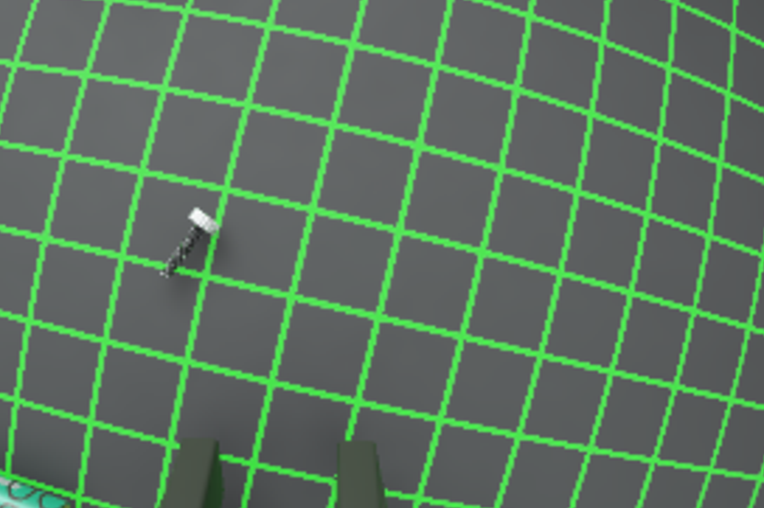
> How much left-right adjustment before the fingers are lined up with the bolt at <189, 242> in centimetres?
2.0 centimetres to the left
> Along the approach vector, what's the offset from the TCP to the bolt at <189, 242> in centimetres?
2.3 centimetres
> How far is point <535, 495> from my fingertips in centimetres?
6.7 centimetres
